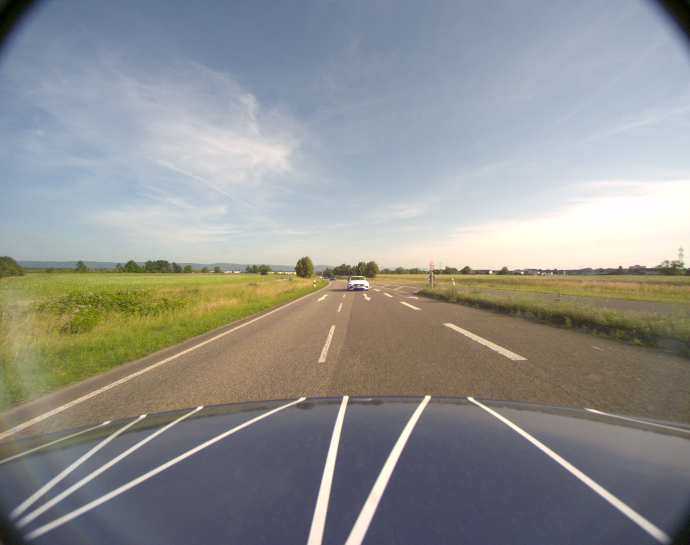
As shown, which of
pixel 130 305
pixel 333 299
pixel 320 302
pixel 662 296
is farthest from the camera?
pixel 662 296

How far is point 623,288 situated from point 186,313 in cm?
3737

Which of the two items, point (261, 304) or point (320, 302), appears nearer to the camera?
point (261, 304)

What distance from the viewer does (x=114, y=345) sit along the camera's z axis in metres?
5.79

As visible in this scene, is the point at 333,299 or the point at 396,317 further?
the point at 333,299

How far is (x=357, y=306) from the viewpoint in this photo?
1215 centimetres

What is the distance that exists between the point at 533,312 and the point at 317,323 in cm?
707

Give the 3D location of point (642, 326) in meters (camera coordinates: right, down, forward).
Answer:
(6.62, 1.14, 5.42)

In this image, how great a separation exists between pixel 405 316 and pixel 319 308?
4.69 m

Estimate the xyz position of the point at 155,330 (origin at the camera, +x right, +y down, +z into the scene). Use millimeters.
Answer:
(-6267, 1793, 7934)

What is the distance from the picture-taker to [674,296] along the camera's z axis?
1913 centimetres

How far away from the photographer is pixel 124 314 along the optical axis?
1023cm

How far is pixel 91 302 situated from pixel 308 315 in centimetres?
864

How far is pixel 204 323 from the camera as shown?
8.10 m

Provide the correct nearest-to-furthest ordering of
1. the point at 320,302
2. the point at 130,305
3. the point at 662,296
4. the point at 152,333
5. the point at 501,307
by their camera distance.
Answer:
the point at 152,333 → the point at 501,307 → the point at 130,305 → the point at 320,302 → the point at 662,296

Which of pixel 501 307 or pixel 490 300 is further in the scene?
pixel 490 300

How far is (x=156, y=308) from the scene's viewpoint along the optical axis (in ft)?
38.4

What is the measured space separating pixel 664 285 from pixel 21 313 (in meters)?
47.5

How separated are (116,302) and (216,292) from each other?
24.2 ft

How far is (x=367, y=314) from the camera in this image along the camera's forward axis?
10.2 metres

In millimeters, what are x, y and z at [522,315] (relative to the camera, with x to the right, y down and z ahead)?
(5941, 1361, 8187)

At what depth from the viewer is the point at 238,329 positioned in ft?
26.0

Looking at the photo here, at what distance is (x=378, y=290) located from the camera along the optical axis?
24487 millimetres
